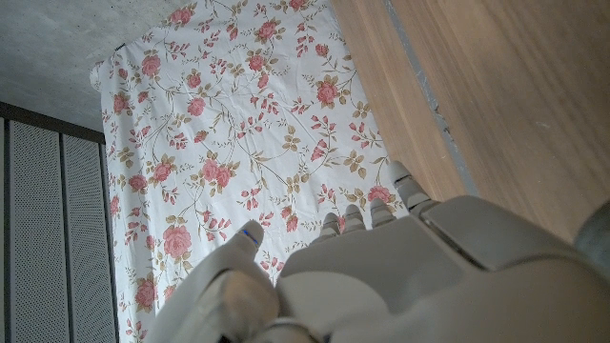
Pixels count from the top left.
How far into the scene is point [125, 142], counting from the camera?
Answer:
68.5 cm
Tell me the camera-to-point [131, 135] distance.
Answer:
69.1 cm
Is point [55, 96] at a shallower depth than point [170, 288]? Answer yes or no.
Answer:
No
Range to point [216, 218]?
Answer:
56.9 cm
